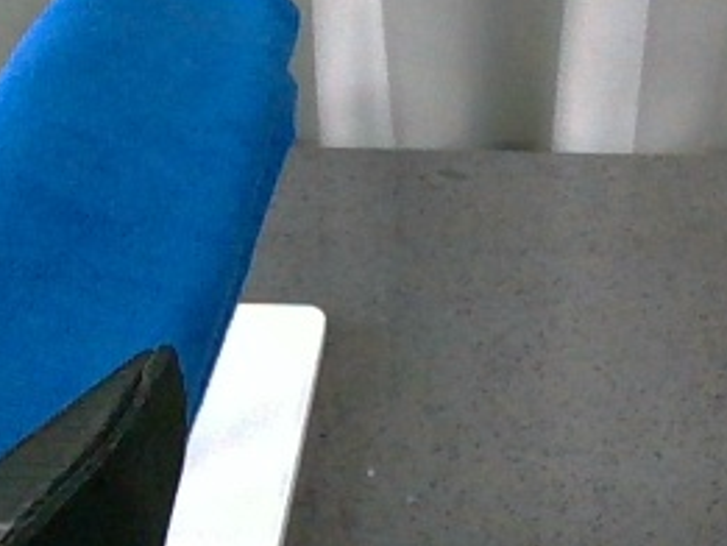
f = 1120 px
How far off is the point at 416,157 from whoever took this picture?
0.657 metres

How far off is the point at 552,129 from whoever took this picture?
0.668 metres

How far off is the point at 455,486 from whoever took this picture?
0.450 metres

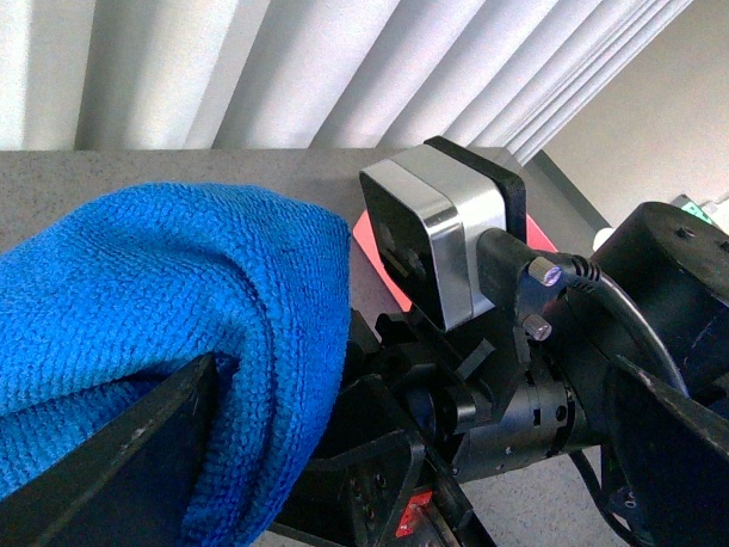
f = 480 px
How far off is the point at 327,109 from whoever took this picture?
0.629 metres

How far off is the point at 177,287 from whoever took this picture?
0.096 metres

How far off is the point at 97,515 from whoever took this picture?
0.062 metres

